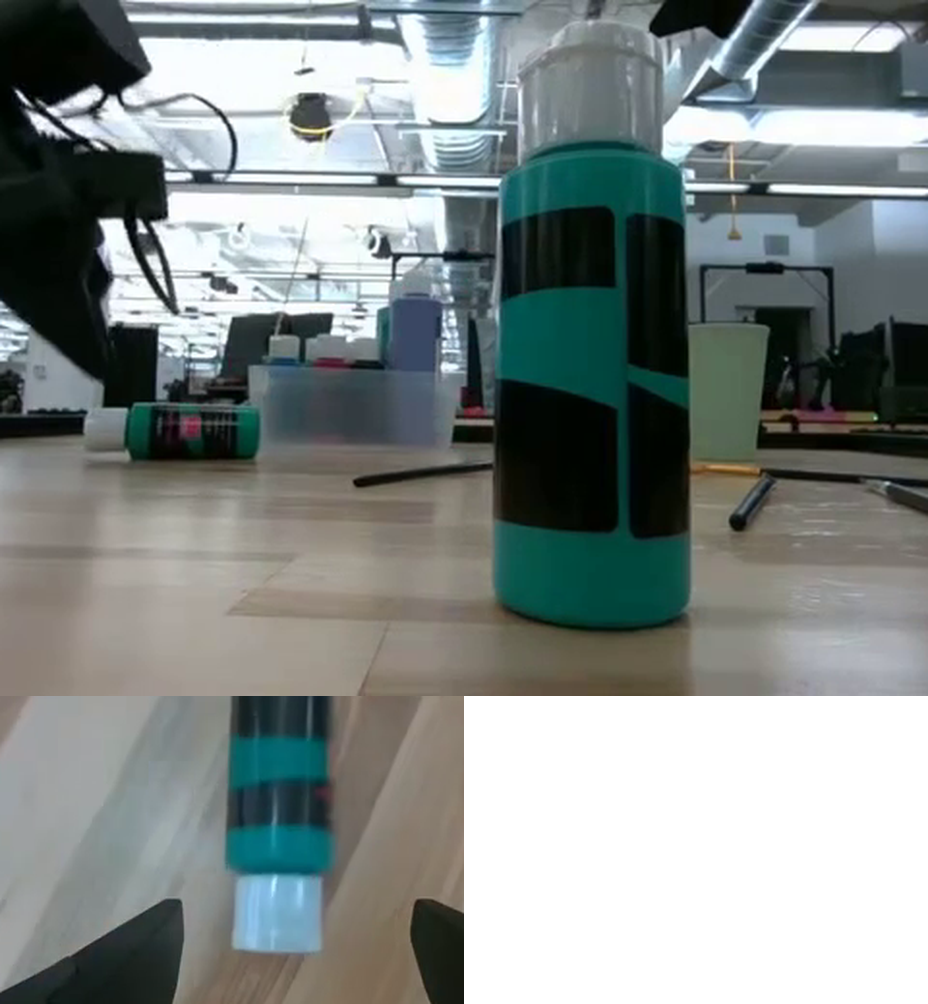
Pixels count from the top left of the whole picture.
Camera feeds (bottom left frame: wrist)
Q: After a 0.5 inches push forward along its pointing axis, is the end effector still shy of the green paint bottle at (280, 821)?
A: yep
